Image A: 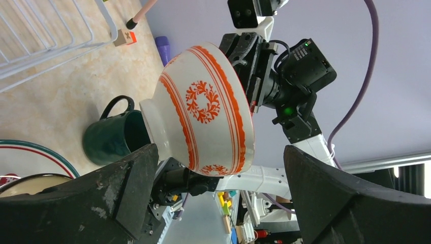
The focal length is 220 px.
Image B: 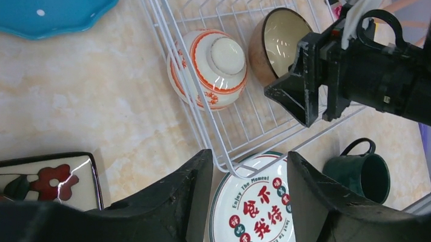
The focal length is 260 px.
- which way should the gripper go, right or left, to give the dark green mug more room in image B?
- Left.
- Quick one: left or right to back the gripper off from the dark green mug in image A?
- Right.
